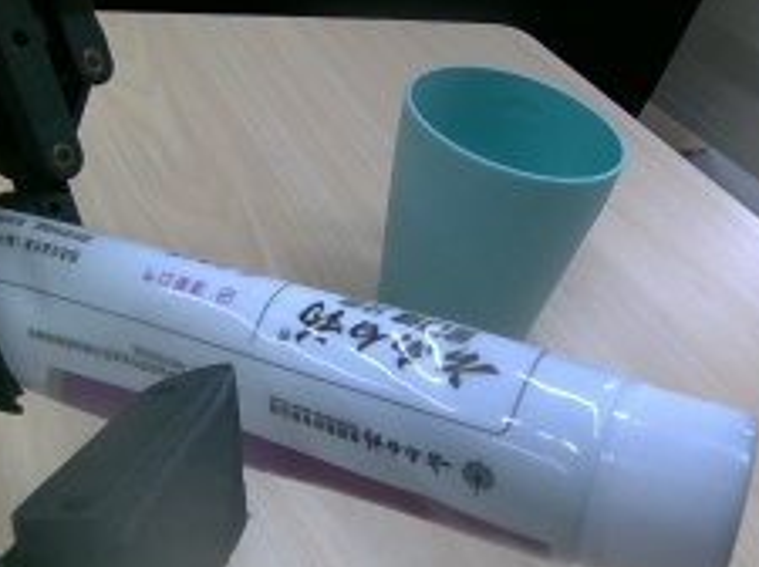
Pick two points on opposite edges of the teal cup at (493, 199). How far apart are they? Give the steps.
True size ≈ 7.4 cm
Edge pixels: (392, 170), (587, 226)
Apparent size = √((587 − 392)² + (226 − 170)²) = 203 px
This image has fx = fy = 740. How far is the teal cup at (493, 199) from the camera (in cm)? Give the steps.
Distance = focal length × true size ÷ apparent size = 740 × 7.4 ÷ 203 = 27.0 cm
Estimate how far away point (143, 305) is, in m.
0.13
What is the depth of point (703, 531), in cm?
9.9
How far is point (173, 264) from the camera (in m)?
0.13
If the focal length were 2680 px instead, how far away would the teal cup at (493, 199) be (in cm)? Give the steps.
Distance = focal length × true size ÷ apparent size = 2680 × 7.4 ÷ 203 = 97.7 cm
